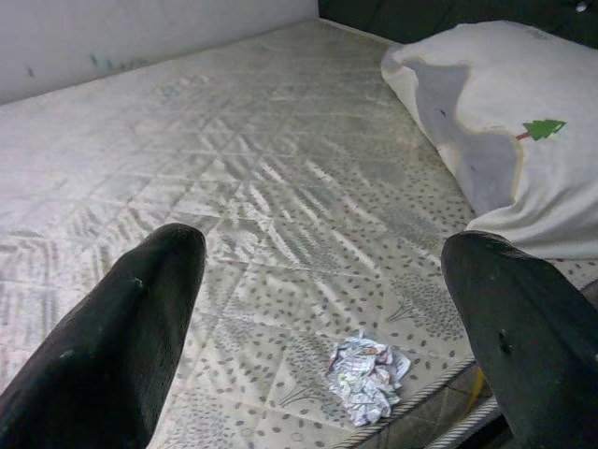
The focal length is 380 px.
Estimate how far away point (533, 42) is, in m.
0.64
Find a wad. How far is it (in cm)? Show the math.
Position in the image: (366, 377)
Endpoints: (352, 419), (376, 342)
Apparent size = √((376 − 352)² + (419 − 342)²) = 81 px
Physical size ≈ 8.1 cm
Distance from the camera = focal length × physical size ÷ apparent size = 380 × 8.1 ÷ 81 = 38.0 cm
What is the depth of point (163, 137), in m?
0.88
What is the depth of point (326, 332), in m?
0.46
